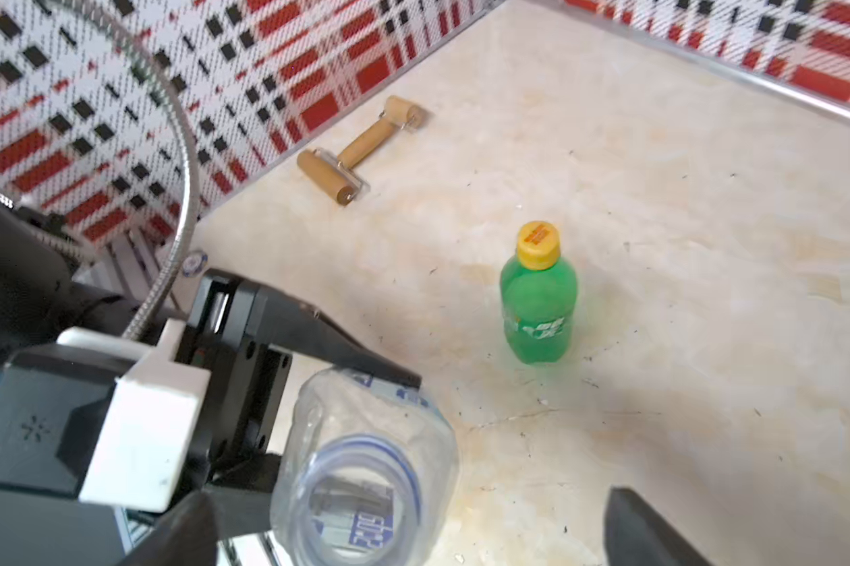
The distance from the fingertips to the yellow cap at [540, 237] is 25.2 cm.
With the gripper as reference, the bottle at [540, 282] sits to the right.
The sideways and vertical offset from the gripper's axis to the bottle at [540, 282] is 9.4 cm to the right and 7.4 cm down.
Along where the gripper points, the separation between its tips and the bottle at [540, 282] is 23.8 cm.
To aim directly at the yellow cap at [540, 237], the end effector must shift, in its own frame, down.
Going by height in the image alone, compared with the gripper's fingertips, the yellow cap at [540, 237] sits higher.
